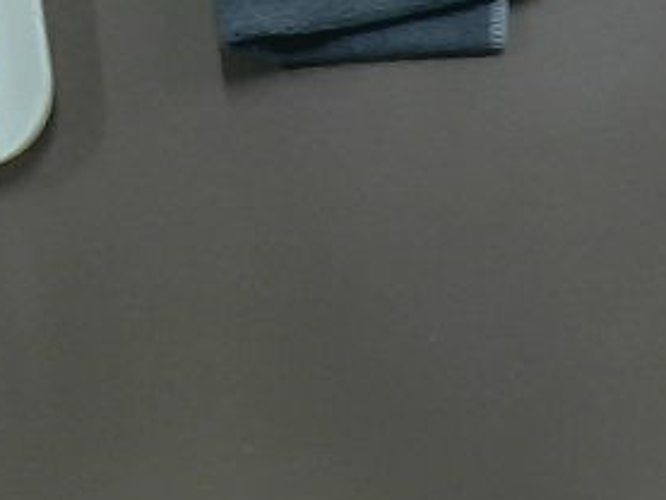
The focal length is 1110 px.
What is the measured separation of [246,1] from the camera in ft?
1.450

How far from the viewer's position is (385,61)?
0.446m

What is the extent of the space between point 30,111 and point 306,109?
112 mm

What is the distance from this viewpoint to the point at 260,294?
45.2cm

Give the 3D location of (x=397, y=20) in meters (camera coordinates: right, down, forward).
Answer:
(0.026, -0.088, 0.440)

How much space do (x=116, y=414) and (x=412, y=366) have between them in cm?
12.2

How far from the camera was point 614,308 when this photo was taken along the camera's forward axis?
423 millimetres

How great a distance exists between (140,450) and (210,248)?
8.7 centimetres

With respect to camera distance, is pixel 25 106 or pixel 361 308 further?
pixel 25 106

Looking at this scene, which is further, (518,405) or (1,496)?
(1,496)

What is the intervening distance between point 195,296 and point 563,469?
6.40 inches

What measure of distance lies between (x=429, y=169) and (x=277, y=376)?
0.102 m

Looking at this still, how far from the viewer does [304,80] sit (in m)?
0.453

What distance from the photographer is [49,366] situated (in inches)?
18.41

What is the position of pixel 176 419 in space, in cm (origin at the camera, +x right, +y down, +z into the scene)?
(-6.3, 6.9, 45.6)

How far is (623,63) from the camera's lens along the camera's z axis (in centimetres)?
42.8

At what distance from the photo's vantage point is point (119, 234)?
464 mm

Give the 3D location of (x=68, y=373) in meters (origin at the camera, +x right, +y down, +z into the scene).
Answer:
(-0.107, 0.051, 0.466)

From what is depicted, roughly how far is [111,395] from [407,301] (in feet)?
0.416

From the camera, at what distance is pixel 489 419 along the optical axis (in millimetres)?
431
